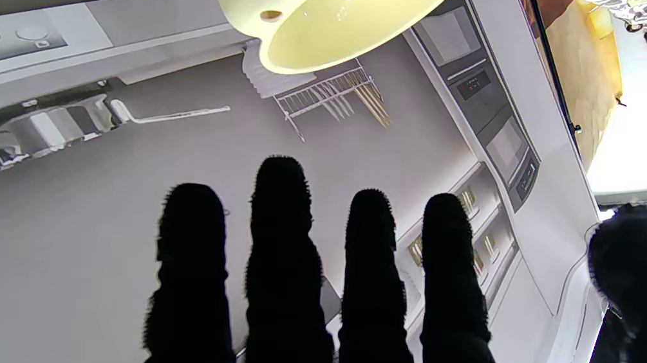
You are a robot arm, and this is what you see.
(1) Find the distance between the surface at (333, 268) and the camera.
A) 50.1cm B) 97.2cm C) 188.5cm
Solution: A) 50.1cm
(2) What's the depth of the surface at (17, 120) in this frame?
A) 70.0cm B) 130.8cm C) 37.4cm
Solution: C) 37.4cm
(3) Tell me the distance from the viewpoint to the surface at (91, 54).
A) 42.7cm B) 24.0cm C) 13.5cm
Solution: A) 42.7cm
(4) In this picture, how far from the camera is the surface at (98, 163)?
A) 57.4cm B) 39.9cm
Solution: B) 39.9cm
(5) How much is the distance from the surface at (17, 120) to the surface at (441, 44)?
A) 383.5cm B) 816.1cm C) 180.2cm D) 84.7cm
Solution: D) 84.7cm
